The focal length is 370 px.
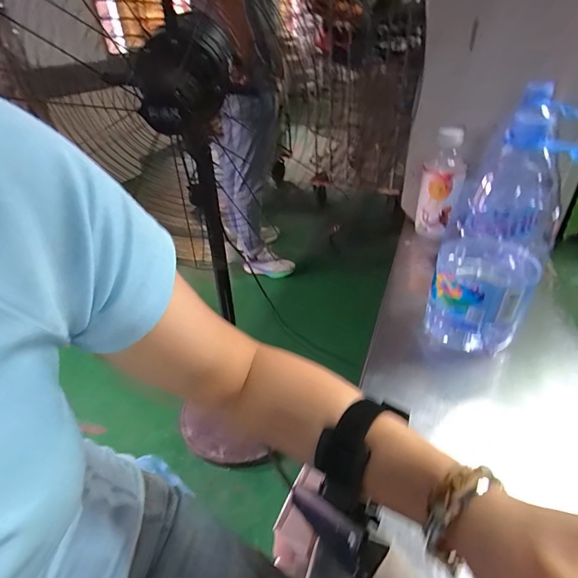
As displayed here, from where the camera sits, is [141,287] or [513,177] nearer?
[141,287]

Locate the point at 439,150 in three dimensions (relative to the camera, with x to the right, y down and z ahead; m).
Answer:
(0.240, -0.221, 0.586)

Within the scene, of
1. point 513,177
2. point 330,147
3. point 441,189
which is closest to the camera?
point 513,177

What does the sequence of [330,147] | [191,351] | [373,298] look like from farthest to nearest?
[330,147]
[373,298]
[191,351]

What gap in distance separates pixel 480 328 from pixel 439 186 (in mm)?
290

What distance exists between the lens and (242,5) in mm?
1132

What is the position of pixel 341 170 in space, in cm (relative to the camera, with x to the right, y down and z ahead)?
(33.9, -76.3, 236.6)

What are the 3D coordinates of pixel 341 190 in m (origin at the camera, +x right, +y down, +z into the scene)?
(0.355, -0.661, 2.481)

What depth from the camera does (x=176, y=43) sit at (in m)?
0.553

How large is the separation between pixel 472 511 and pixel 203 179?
0.744 meters

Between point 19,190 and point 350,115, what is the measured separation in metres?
2.241

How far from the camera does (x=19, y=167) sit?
147 millimetres

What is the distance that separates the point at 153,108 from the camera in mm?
531

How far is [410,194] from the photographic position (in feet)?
2.308

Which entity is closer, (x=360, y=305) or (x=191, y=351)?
(x=191, y=351)

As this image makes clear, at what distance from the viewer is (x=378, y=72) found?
1.854 meters

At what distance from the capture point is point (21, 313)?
15.5cm

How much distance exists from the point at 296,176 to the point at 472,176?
226.6 cm

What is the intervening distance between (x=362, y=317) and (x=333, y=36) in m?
1.496

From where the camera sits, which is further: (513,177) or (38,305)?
(513,177)

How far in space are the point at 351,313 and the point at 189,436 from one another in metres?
0.964

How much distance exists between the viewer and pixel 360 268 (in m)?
1.794

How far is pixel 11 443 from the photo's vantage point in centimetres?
15.9
